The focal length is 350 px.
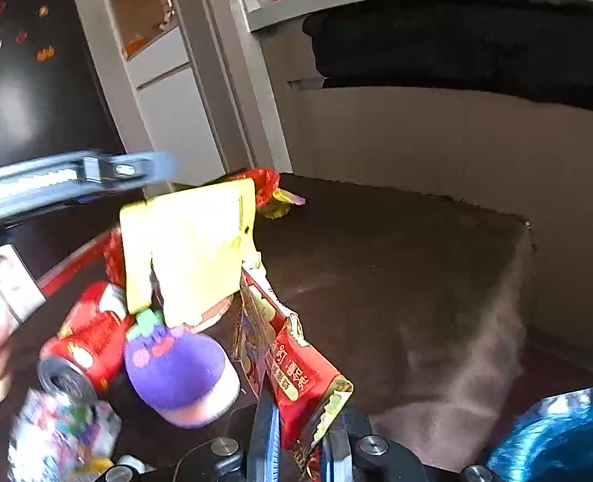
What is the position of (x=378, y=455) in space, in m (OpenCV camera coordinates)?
(0.020, 0.049, 0.068)

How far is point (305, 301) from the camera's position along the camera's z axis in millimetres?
302

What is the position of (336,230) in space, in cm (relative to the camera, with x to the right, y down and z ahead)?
(4.5, -1.3, 39.2)

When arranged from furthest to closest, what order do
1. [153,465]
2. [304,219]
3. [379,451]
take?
[304,219] → [153,465] → [379,451]

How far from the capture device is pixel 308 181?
0.535 metres

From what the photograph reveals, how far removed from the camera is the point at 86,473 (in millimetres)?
165

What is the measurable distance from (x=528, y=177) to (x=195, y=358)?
61.0 cm

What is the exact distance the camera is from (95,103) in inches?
68.90

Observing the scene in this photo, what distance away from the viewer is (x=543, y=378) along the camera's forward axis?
24.26 inches

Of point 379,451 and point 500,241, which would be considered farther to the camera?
point 500,241

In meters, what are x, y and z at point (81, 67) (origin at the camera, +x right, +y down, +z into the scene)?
(-1.274, -1.104, 1.610)

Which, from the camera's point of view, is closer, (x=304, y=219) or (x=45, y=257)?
(x=304, y=219)

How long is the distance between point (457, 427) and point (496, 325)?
0.311 feet

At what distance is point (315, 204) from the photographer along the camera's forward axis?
458 millimetres

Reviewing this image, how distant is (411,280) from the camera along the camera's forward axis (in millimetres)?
296

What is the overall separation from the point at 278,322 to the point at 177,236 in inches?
7.17

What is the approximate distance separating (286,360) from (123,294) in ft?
0.793

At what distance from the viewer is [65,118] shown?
1.641 metres

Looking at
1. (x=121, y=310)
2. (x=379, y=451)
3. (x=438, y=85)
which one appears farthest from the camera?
(x=438, y=85)

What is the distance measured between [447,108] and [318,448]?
0.652 metres

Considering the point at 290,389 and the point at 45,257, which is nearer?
the point at 290,389

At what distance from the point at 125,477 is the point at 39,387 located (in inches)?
13.40

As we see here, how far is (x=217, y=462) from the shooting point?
64mm
